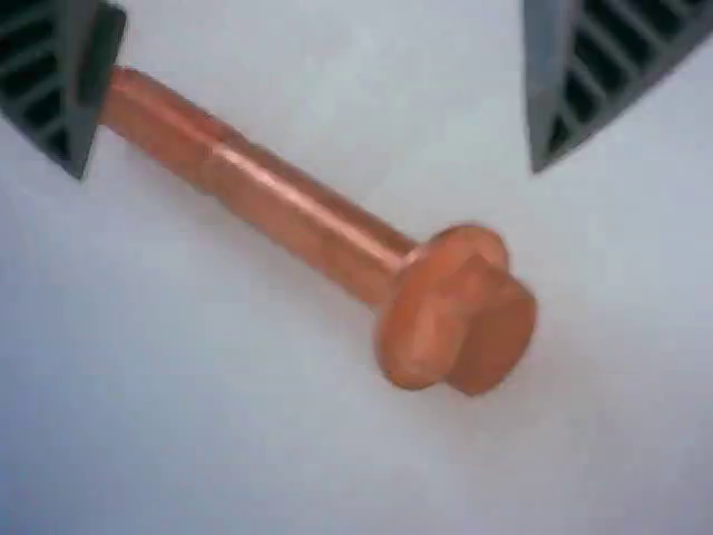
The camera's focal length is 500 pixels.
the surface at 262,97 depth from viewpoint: 0.142 meters.
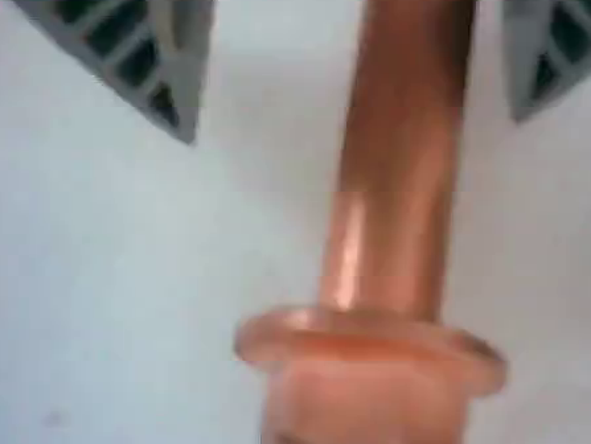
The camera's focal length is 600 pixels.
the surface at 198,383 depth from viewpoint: 0.143 meters.
